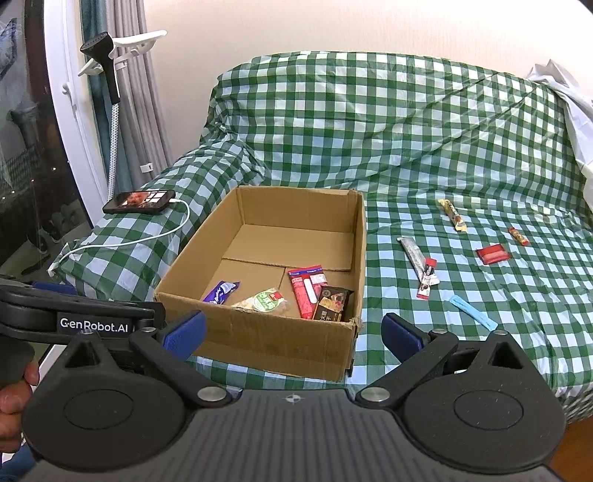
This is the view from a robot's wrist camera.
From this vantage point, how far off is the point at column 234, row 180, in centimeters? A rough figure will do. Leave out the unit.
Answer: 71
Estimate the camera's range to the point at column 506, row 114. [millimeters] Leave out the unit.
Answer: 595
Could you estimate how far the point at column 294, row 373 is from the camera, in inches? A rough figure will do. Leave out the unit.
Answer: 15
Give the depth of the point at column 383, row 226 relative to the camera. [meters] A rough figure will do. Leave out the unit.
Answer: 0.66
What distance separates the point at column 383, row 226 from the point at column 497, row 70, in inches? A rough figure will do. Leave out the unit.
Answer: 30
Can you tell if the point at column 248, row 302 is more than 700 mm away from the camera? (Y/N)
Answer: N
